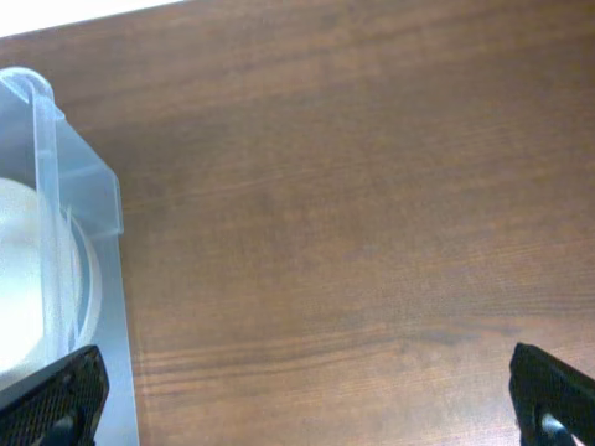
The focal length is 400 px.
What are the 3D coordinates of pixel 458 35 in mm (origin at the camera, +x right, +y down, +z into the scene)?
(172, -202, 428)

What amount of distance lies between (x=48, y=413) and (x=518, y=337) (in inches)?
14.08

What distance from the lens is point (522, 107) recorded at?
39.8cm

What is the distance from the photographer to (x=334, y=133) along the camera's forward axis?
406 millimetres

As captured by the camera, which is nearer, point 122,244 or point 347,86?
point 122,244

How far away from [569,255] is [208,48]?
1.371 feet

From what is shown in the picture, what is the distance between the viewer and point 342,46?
435 mm

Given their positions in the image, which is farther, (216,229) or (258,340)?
(216,229)

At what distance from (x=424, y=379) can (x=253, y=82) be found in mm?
334

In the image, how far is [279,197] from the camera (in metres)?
0.390

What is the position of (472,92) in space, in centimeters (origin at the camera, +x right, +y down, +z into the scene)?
(17.9, -13.3, 40.7)

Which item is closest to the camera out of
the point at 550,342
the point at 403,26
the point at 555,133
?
the point at 550,342

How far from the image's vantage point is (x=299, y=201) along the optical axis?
387 mm

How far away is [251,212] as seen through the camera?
388 millimetres

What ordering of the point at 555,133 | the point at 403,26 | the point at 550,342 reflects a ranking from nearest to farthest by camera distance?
the point at 550,342 → the point at 555,133 → the point at 403,26

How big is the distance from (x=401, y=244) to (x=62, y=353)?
274 mm

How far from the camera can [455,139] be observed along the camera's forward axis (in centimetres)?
39.4

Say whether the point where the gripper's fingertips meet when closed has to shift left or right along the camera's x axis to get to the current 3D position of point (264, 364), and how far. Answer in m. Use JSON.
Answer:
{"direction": "left", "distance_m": 0.028}

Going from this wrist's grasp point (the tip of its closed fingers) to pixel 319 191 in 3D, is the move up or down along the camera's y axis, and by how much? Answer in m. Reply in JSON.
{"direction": "up", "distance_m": 0.065}

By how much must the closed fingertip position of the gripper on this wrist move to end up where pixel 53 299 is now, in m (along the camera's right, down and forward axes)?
(-0.148, 0.012, 0.148)

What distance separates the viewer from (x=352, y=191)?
38.6 centimetres

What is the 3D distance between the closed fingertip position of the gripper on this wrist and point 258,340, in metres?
0.271

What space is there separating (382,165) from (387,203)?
0.040 metres

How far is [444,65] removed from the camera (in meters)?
0.419

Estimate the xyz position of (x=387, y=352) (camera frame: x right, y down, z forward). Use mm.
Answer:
(77, 111, 343)
